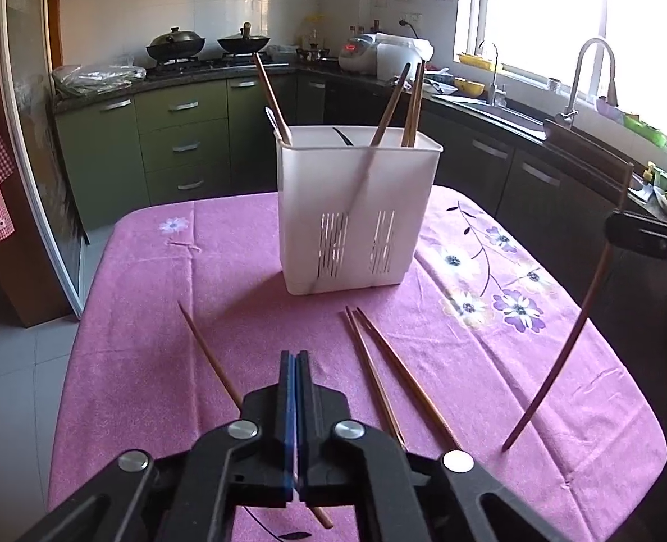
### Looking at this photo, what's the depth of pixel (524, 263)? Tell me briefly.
That's 0.445 m.

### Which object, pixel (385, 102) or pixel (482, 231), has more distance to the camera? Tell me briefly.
Pixel (385, 102) sits farther back.

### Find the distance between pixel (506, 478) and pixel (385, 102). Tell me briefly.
Roughly 1.297 m in a straight line.

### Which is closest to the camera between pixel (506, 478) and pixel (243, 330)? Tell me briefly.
pixel (506, 478)

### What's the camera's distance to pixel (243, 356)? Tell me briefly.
It's about 0.285 m away.

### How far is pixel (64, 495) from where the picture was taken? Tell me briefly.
It's about 0.152 m away.

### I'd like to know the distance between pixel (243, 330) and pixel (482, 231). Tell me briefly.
Just about 0.389 m.

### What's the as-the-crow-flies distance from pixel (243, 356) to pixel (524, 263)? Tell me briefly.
roughly 0.397 m

